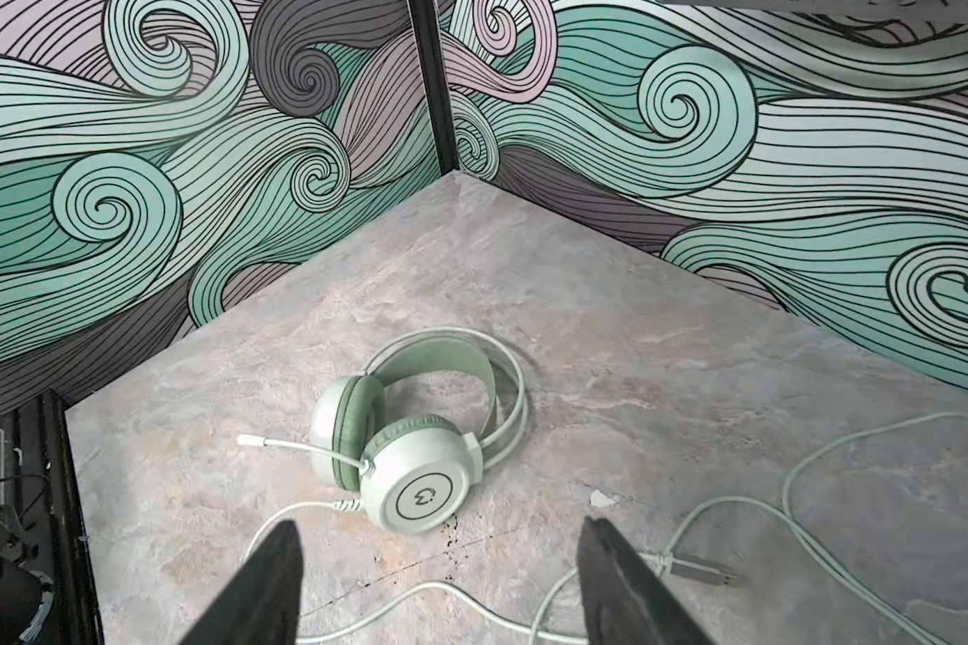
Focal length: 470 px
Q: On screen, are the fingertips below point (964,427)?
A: Yes.
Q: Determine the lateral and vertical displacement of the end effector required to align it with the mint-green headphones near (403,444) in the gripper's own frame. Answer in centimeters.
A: Left by 2.6 cm, down by 20.6 cm.
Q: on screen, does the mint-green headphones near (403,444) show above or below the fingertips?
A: Above.
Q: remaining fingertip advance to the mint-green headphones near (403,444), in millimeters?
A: 230 mm.
